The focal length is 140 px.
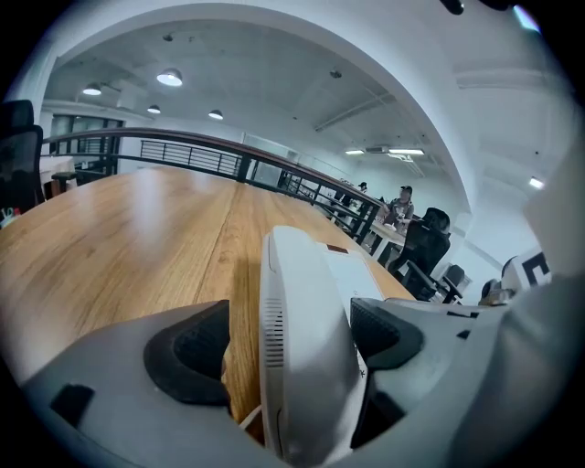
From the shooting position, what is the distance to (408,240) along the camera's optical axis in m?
1.20

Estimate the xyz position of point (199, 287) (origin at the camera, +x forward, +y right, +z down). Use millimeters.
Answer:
(137, -109, 63)

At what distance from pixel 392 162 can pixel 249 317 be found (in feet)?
21.44

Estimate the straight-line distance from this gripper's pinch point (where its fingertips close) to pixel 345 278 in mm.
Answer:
78

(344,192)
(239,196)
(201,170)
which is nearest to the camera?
(239,196)

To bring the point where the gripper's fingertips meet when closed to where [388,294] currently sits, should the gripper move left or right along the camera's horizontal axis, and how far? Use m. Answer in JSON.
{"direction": "right", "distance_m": 0.210}

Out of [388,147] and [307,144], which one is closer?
[388,147]

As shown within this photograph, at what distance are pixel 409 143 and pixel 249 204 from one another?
17.018 feet

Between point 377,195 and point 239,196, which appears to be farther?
point 377,195

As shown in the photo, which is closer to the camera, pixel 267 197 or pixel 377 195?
pixel 267 197

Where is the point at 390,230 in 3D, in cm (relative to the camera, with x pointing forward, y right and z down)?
(174.0, 140.1, -3.6)

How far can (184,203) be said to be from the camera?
30.1 cm

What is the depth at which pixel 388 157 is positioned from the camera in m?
4.28

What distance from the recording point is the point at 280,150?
234.66 inches

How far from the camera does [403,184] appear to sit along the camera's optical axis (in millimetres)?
4126

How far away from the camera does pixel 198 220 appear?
0.26 metres

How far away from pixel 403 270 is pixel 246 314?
1.69 metres

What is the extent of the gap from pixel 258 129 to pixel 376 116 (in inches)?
179.18

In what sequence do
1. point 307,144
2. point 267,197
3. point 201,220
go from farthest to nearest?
point 307,144 → point 267,197 → point 201,220

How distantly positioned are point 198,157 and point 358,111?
6170 mm

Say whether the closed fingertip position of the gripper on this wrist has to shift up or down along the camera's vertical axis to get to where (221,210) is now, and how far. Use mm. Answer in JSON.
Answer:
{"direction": "up", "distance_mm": 114}

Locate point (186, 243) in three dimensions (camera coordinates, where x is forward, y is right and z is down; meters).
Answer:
(0.188, -0.169, 0.016)

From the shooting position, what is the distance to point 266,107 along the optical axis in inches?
163.15

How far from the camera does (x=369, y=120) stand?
3058mm

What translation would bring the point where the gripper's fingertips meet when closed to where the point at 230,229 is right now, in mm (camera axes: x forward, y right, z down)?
(166, -139, -61)

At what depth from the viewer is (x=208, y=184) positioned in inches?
21.08

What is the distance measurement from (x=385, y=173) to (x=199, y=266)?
263.21 inches
